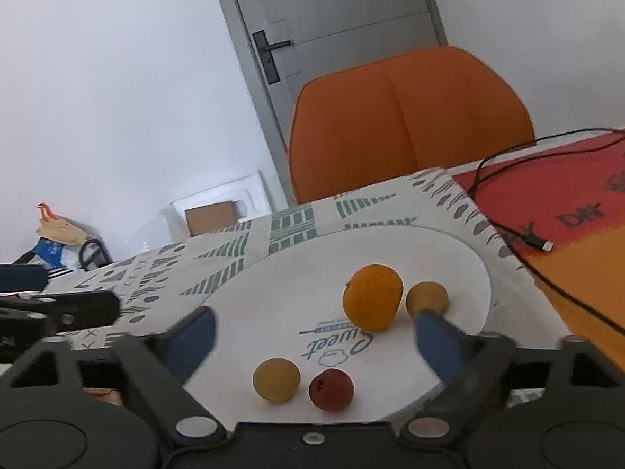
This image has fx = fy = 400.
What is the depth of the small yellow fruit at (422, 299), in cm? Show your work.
Real size ≈ 2.7 cm
Endpoints: (405, 301), (449, 296)
Size in pixels = √((449 − 405)² + (301 − 296)²) = 44 px
Depth = focal length × real size / size in pixels = 400 × 2.7 / 44 = 24.5 cm
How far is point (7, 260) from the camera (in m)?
1.884
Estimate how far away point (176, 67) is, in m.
1.571
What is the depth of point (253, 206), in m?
1.768
